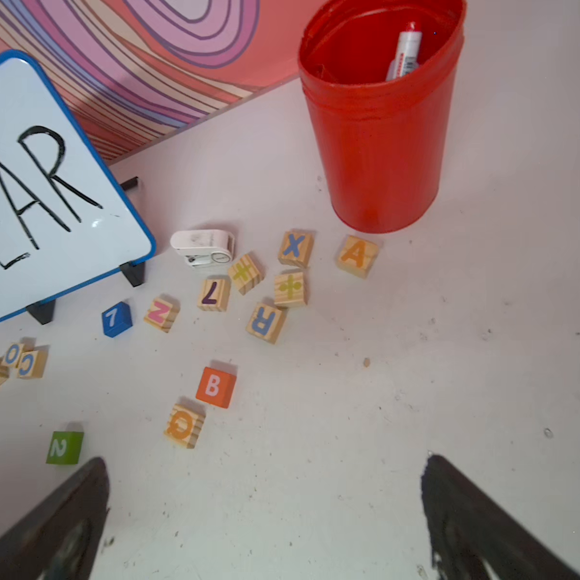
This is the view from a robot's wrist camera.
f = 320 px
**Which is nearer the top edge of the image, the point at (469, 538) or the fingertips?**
The fingertips are closer to the top edge than the point at (469, 538).

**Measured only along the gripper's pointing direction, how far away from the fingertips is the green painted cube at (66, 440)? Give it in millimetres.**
Approximately 181 millimetres.

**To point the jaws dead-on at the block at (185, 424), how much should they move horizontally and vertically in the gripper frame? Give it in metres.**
The sideways and vertical offset from the gripper's axis to the block at (185, 424) is 0.081 metres to the left and 0.158 metres down.

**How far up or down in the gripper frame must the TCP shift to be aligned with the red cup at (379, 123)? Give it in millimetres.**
In the gripper's own frame, the vertical correction needed to align with the red cup at (379, 123) is 83 millimetres up.

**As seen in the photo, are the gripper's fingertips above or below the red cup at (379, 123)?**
The gripper's fingertips appear below the red cup at (379, 123) in the photo.

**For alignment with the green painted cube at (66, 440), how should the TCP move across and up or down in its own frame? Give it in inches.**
Shift 8.6 inches to the left and 8.0 inches down.

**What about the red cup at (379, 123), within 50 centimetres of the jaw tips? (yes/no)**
Yes

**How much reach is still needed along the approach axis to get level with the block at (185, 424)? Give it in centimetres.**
I'd say 16.1 centimetres.

